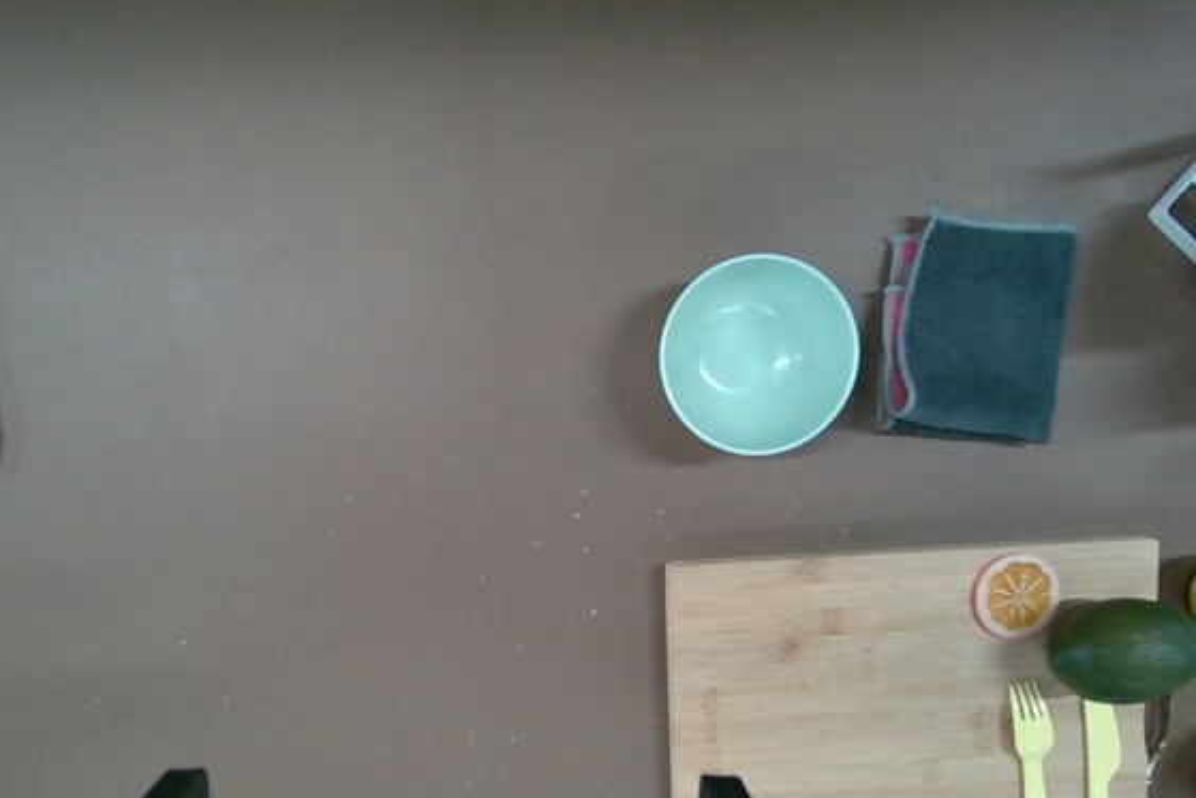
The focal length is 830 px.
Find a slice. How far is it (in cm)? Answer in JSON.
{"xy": [1017, 591], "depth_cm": 54.7}
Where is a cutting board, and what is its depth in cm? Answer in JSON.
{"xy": [837, 681], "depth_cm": 56.1}
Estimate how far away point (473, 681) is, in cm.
58.2
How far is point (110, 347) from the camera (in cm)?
55.5
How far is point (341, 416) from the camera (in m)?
0.558
